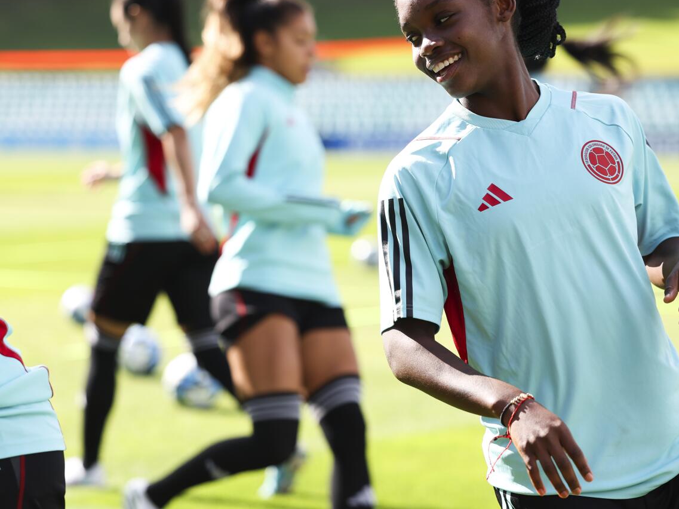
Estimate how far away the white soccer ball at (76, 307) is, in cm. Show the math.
Edges: (78, 284), (78, 325)
True span ≈ 32.5 cm
Span in pixels = 325 - 284 = 41 px
Focal length ≈ 2580 px
Depth = focal length · true span / span in pixels = 2580 · 32.5 / 41 = 2045.1 cm
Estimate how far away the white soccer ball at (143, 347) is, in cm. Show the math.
Edges: (140, 324), (140, 375)
True span ≈ 33.8 cm
Span in pixels = 375 - 324 = 51 px
Depth = focal length · true span / span in pixels = 2580 · 33.8 / 51 = 1709.9 cm
